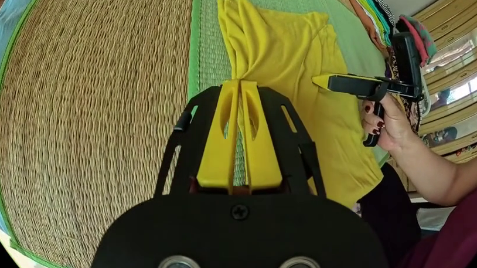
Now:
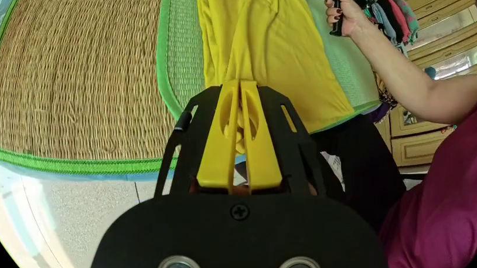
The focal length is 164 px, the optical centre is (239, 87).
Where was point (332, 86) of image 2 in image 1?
[366, 155]
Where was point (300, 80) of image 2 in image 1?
[339, 164]
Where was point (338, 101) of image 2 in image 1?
[370, 171]
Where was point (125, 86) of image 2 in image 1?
hidden
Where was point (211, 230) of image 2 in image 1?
on the gripper
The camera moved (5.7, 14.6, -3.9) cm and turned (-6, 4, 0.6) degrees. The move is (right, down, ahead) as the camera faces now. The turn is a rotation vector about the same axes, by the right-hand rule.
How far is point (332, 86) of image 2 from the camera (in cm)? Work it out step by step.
In image 1: (366, 155)
Lens distortion: too large to triangulate
Depth ≈ 42.7 cm
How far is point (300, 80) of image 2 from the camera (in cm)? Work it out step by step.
In image 1: (339, 164)
Lens distortion: too large to triangulate
Depth ≈ 36.2 cm
